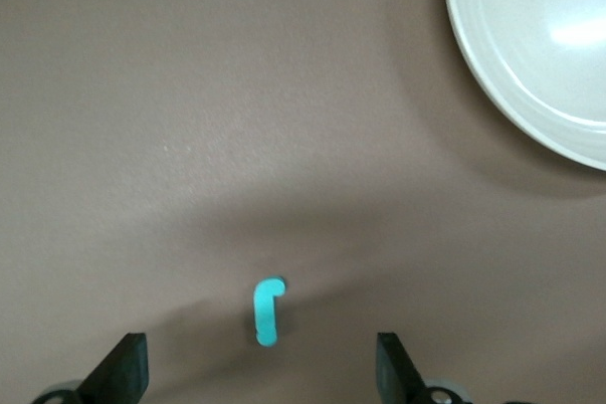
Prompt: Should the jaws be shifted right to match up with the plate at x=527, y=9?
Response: yes

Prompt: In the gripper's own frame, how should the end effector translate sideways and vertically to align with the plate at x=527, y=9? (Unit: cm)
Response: right 13.4 centimeters, up 15.4 centimeters

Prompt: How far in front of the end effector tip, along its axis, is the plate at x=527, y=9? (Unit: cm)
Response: 5.0 centimeters

